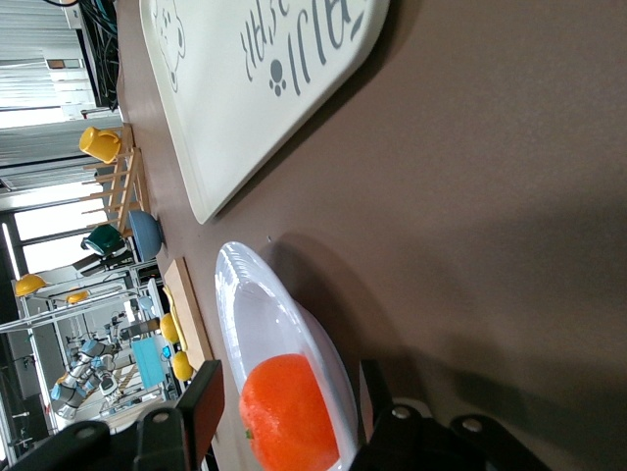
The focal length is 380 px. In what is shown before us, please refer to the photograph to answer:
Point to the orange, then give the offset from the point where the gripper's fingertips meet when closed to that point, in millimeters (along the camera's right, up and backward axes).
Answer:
(290, 412), offset (-3, -38, -47)

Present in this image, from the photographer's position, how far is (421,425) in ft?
0.358

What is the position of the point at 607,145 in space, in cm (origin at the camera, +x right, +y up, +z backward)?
(6.8, 2.1, -8.7)

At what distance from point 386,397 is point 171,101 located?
436 millimetres

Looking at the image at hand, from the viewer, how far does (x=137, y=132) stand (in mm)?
866

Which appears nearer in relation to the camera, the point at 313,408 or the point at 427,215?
the point at 427,215

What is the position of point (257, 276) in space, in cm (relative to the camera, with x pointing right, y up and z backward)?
(-3.8, -2.5, -24.4)

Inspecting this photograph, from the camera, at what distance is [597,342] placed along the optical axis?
100 millimetres

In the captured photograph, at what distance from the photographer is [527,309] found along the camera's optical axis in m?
0.115

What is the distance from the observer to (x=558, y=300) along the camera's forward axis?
10.6cm

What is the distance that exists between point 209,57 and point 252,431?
0.276m

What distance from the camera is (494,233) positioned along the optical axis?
0.391ft

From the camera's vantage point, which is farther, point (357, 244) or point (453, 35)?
point (357, 244)

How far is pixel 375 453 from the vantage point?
0.291 feet

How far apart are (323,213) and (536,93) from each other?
127mm

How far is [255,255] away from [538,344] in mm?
150

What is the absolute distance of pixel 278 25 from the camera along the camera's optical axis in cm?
19.7

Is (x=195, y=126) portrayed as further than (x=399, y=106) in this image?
Yes
